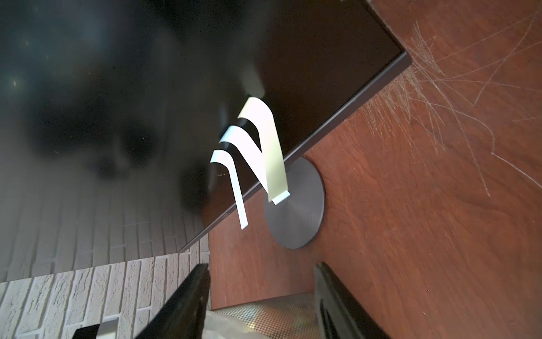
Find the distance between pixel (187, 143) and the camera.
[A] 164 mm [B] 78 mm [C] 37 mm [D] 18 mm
[A]
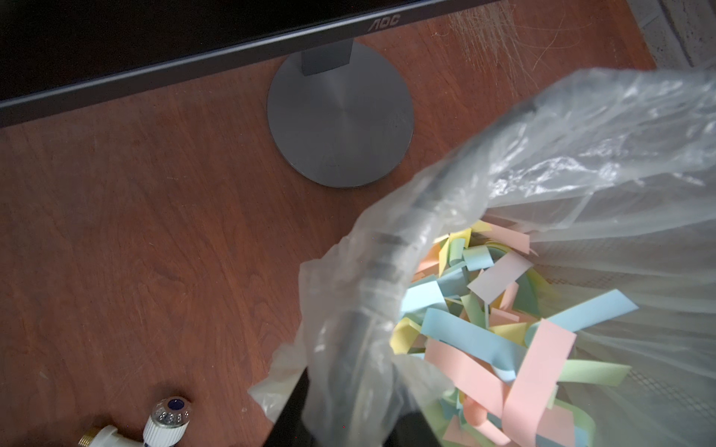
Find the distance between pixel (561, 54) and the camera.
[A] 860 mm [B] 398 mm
[B]
